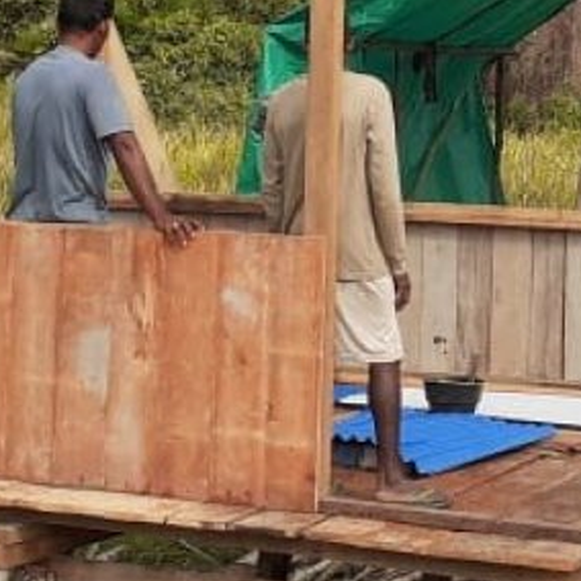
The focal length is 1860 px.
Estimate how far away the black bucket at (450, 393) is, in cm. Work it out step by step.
Endpoints: (424, 394), (481, 394)
Physical span: about 19.5 cm
Span in the image = 481 - 424 = 57 px
Distance = focal length * physical span / span in the image = 1860 * 19.5 / 57 = 636.3 cm
